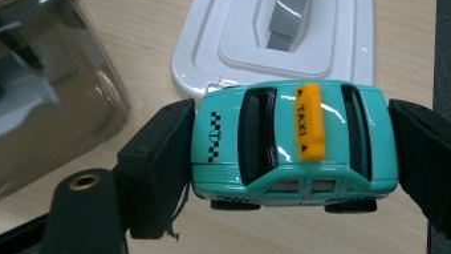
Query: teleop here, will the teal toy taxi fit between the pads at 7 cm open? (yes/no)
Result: yes
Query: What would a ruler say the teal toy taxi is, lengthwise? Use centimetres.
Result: 5.9 cm
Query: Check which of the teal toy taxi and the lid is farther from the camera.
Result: the lid
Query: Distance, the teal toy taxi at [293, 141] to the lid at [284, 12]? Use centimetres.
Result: 18.2 cm
